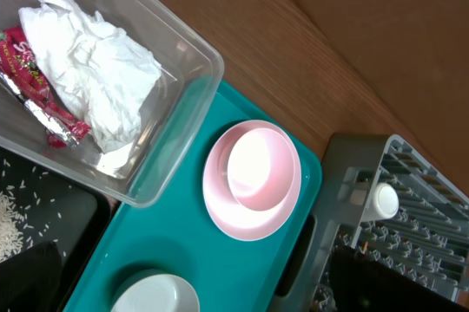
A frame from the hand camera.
Measured in the wrist cam image, the red snack wrapper's vertical distance from the end effector's aim line is 4.9 cm up.
To grasp the red snack wrapper, the jaws have to slide left.
The axial distance from the jaws to the red snack wrapper is 22.0 cm.
